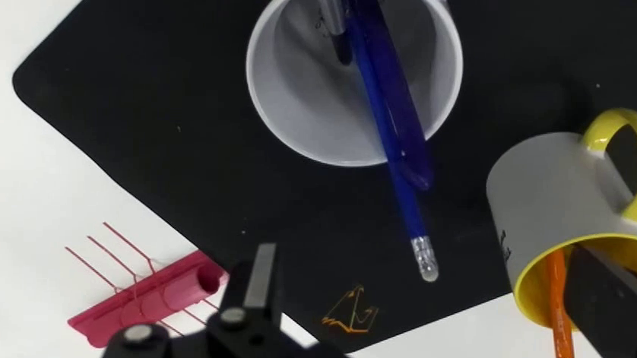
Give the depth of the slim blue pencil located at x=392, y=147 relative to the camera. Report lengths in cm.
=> 22.2 cm
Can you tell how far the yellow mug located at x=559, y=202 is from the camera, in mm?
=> 291 mm
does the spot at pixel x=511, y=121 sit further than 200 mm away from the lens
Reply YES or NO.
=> YES
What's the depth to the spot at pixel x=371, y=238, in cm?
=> 41.9 cm
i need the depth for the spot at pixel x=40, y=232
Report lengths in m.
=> 0.451 m
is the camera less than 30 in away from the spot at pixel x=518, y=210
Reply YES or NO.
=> YES
